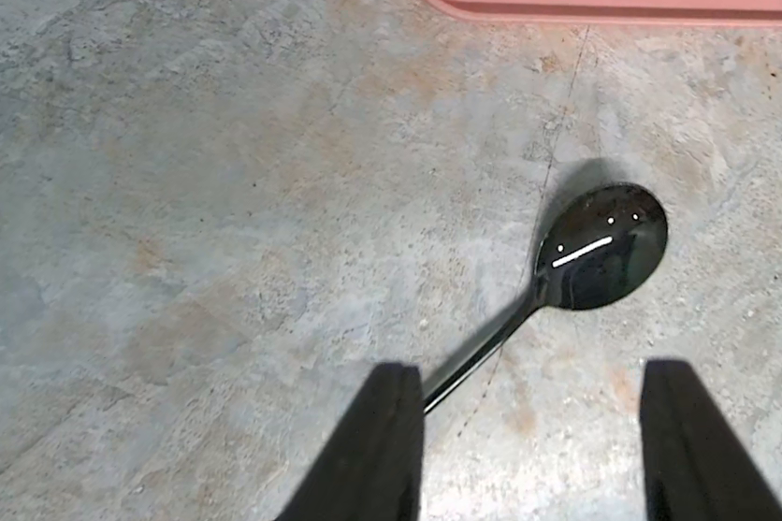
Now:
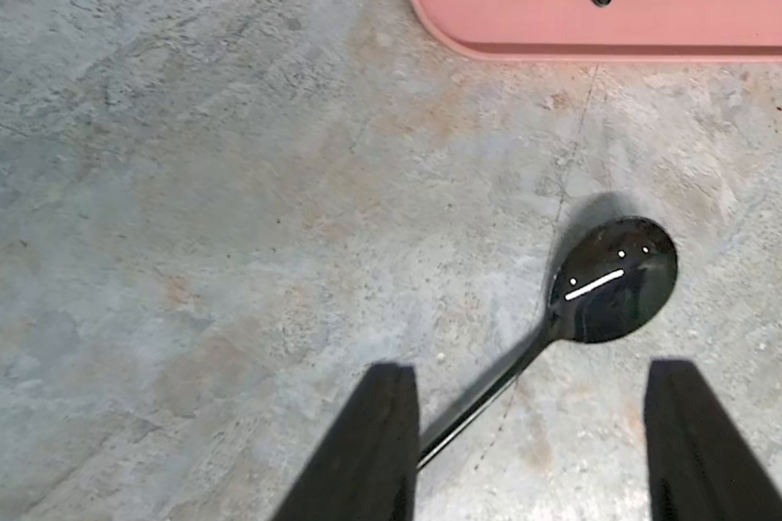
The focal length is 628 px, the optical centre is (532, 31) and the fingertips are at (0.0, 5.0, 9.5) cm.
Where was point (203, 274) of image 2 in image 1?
[175, 238]
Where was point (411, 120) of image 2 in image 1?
[394, 81]
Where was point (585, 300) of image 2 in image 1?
[572, 267]
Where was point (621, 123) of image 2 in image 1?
[612, 88]
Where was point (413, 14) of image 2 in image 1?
out of view
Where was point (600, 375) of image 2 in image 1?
[586, 342]
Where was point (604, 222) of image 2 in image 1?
[593, 188]
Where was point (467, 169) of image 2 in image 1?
[452, 133]
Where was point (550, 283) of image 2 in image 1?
[537, 250]
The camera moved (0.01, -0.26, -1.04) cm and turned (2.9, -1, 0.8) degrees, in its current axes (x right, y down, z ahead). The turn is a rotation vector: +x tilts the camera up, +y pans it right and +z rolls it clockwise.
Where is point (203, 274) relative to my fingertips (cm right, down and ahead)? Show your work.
In image 1: (175, 238)
Lens distortion: small
Corrected for the turn = (175, 238) rotated by (-2.9, 1, -0.8) degrees = (186, 277)
Shift in x = 186 - 203 = -17 px
Pixels from centre = 186 - 532 = -346 px
Depth = (focal length * move right - pixels from centre * move ahead) / shift = (628 * 0.01 - (-346) * (-1.04)) / (-17) = (6.28 - 359.84) / (-17) = -353.56 / (-17) = 20.8 cm
Right of the camera ≈ -10.9 cm
Down from the camera ≈ 7.5 cm
Offset = (right, down, depth) - fingertips = (-10.9, 7.5, 20.8) - (0.0, 5.0, 9.5) = (-10.9, 2.5, 11.3) cm
Is that point where the fingertips would close? no
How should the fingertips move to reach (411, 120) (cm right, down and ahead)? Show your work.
In image 1: (394, 81)
Lens distortion: small
Corrected for the turn = (394, 81) rotated by (-2.9, 1, -0.8) degrees = (406, 115)
Shift in x = 406 - 411 = -5 px, too small to triangulate
Estimated depth ≈ 24.5 cm
Right of the camera ≈ -4.7 cm
Down from the camera ≈ 3.2 cm
Offset = (right, down, depth) - fingertips = (-4.7, 3.2, 24.5) - (0.0, 5.0, 9.5) = (-4.7, -1.8, 15.0) cm
Is that point where the fingertips would close? no
